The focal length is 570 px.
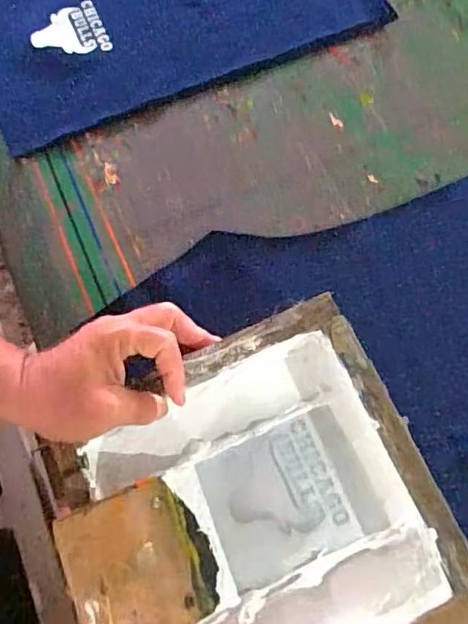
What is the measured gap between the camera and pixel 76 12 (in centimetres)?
62.1

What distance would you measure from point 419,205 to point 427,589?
329 millimetres

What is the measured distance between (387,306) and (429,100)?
0.27 m

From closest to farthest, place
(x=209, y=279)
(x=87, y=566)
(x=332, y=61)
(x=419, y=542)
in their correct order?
1. (x=87, y=566)
2. (x=419, y=542)
3. (x=209, y=279)
4. (x=332, y=61)

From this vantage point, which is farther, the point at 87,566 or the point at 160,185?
the point at 160,185

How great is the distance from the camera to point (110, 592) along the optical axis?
1.409 feet

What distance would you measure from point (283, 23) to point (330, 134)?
0.15 metres

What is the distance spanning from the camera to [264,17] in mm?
639

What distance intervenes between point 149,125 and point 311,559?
435 mm

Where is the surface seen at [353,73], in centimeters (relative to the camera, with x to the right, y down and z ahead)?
(14.1, -28.3, 63.3)

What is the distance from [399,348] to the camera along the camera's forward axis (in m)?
0.56

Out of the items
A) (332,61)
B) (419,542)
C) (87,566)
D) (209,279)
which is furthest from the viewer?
(332,61)

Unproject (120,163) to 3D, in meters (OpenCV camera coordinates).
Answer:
(-0.123, -0.162, 0.582)

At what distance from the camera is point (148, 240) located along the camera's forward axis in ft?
1.87

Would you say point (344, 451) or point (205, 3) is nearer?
point (344, 451)

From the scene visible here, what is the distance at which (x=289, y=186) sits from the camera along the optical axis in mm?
607

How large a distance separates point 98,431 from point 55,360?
6.1 centimetres

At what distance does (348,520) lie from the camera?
0.49 meters

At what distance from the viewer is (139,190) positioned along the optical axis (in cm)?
58.4

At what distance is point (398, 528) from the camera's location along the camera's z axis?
48.0cm

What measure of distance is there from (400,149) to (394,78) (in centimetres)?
9.1

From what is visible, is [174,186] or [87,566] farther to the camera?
[174,186]

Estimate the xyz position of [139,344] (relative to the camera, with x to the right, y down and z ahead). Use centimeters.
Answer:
(-7.2, 2.1, 43.8)
